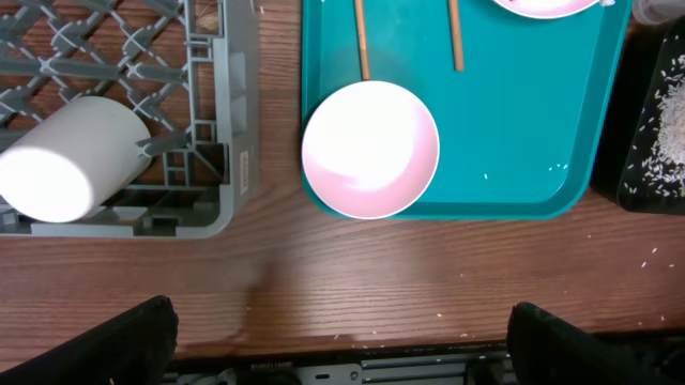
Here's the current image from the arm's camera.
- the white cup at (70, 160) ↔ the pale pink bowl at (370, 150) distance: 231 millimeters.
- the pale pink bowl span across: 119 millimeters.
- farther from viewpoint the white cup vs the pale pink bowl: The pale pink bowl.
